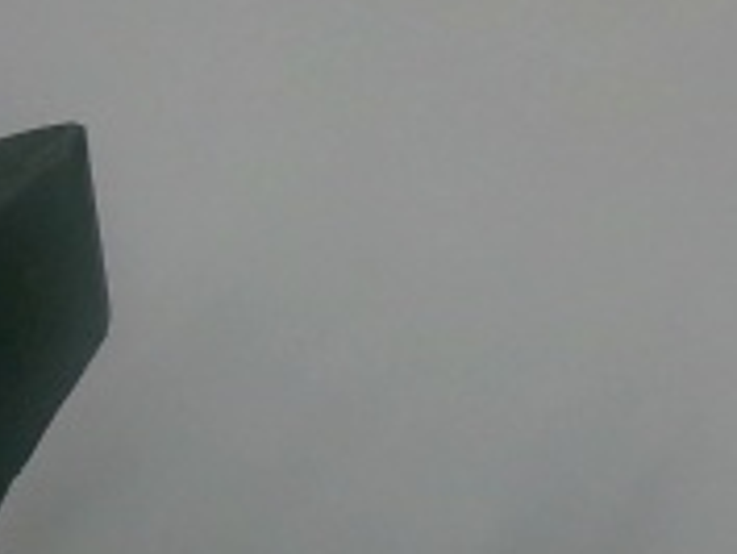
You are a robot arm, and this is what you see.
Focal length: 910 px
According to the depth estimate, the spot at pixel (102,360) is 18.4 cm from the camera.
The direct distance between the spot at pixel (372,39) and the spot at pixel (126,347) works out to 12.9 cm.
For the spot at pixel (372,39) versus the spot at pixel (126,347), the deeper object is the spot at pixel (372,39).
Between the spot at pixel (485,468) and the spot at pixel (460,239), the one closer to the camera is the spot at pixel (485,468).
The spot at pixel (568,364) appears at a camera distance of 18.7 cm.
